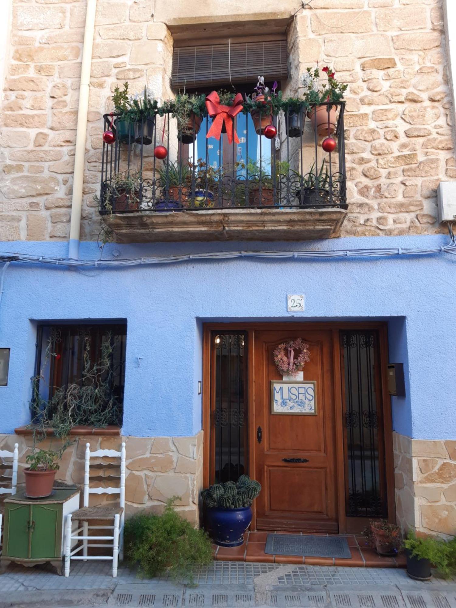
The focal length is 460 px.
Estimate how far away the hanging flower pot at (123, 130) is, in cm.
473.8
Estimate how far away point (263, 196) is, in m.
4.613
